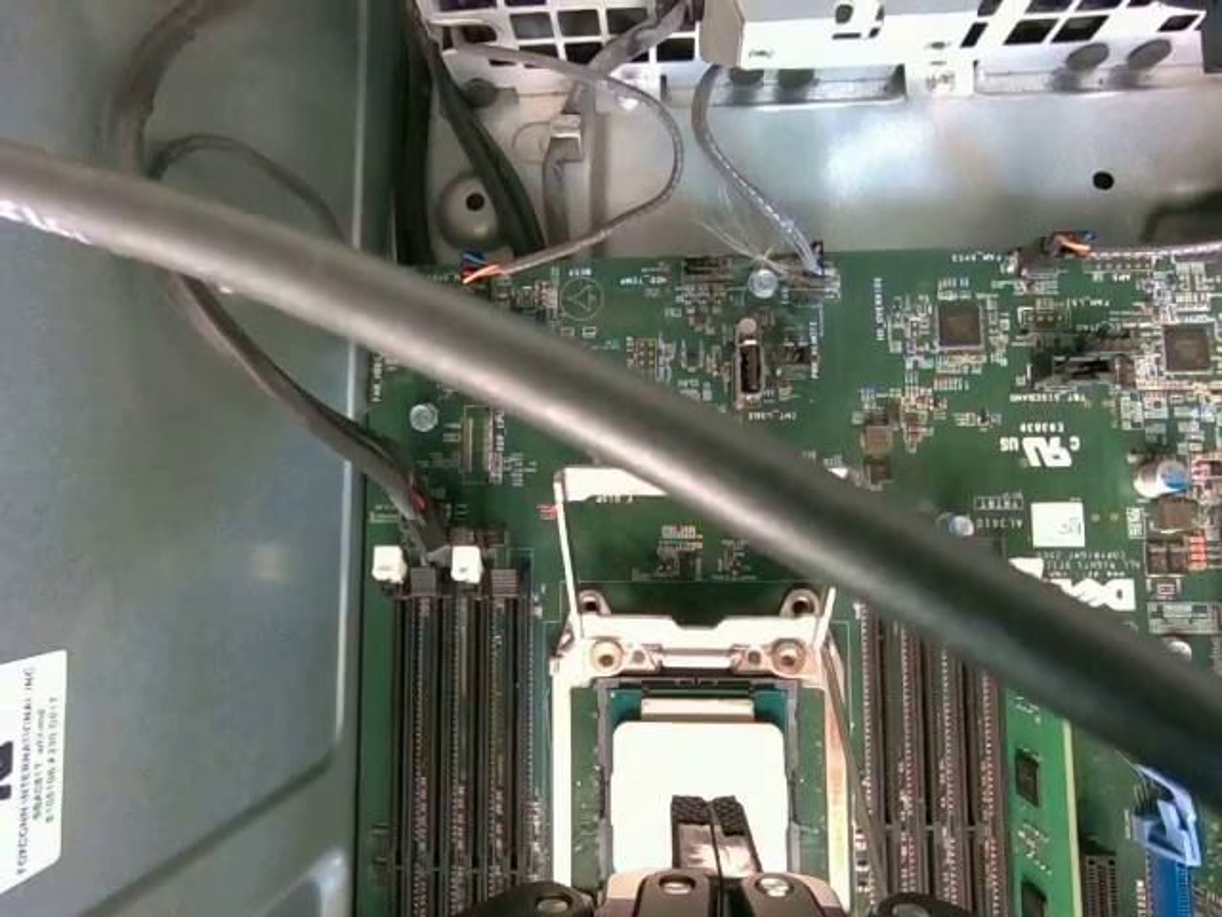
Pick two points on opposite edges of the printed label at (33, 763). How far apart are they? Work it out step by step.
Real span ~ 3.0 cm
Edges: (33, 658), (33, 875)
Apparent span = 875 - 658 = 217 px
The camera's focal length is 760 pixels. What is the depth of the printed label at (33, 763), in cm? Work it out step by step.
Depth = focal length * real span / apparent span = 760 * 3.0 / 217 = 10.5 cm
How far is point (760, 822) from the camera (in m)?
0.18
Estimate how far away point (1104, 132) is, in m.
0.22
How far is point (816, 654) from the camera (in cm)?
19.1
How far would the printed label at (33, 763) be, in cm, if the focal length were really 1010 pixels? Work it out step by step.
Depth = focal length * real span / apparent span = 1010 * 3.0 / 217 = 14.0 cm
